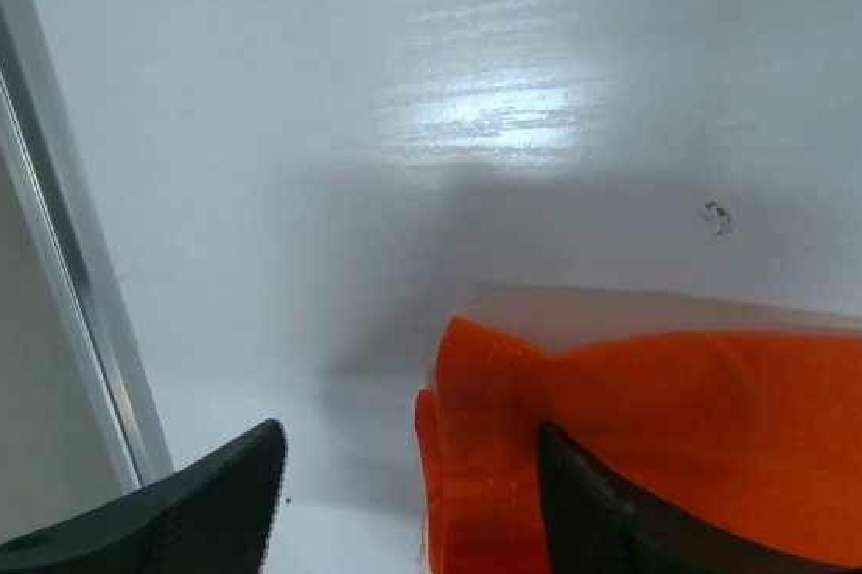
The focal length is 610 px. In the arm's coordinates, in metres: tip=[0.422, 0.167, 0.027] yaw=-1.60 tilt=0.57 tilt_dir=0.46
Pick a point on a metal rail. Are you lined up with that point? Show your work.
Metal rail: at (66, 265)
Going straight down, the gripper lands at: (414, 419)
Error right in the image ≈ -0.121 m
Error up in the image ≈ 0.027 m
Image right, in the arm's axes = (cos(yaw), sin(yaw)) = (cos(-1.60), sin(-1.60)) = (-0.029, -1.000)
Image up, in the arm's axes = (-sin(yaw), cos(yaw)) = (1.000, -0.029)
Move = error right × image right + error up × image up = -0.121 × (-0.029, -1.000) + 0.027 × (1.000, -0.029) = (0.031, 0.120) m
Goal = tip + move = (0.422, 0.167) + (0.031, 0.120) = (0.453, 0.287) m
Distance to move = √(0.031² + 0.120²) = 0.124 m
Lined up (within 0.02 m)? 0.124 ≥ 0.02, so no
